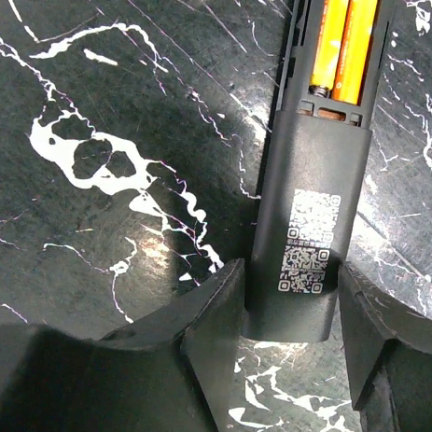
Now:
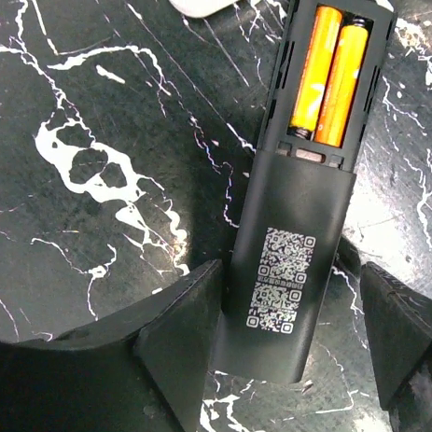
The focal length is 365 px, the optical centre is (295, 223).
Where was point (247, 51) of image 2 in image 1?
[240, 16]
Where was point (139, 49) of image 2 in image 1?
[127, 27]
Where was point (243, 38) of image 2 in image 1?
[234, 3]
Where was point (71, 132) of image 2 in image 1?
[67, 124]
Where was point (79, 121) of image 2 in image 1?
[75, 112]
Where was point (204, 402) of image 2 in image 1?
[248, 379]
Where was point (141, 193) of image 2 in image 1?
[152, 179]
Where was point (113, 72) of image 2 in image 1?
[103, 54]
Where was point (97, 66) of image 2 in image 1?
[85, 50]
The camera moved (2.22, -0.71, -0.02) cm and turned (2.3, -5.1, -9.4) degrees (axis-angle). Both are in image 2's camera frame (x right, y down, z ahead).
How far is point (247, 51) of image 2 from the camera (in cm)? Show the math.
Same point in image 1: (240, 16)
Lens distortion: small
Without the rotation = (240, 16) rotated by (-2.3, 5.1, 9.4) degrees = (306, 33)
Parallax in x = 306 - 247 = 59 px
Pixels from centre = 306 - 295 = 11 px
Depth = (focal length · move right - pixels from centre · move ahead) / parallax = (365 · 2.22 - 11 · (-0.02)) / 59 = (810.3 - (-0.22)) / 59 = 810.52 / 59 = 13.7 cm
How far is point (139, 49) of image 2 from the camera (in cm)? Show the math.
Same point in image 1: (127, 27)
Lens distortion: small
Without the rotation = (127, 27) rotated by (-2.3, 5.1, 9.4) degrees = (199, 30)
Parallax in x = 199 - 139 = 60 px
Pixels from centre = 199 - 295 = -96 px
Depth = (focal length · move right - pixels from centre · move ahead) / parallax = (365 · 2.22 - (-96) · (-0.02)) / 60 = (810.3 - 1.92) / 60 = 808.38 / 60 = 13.5 cm
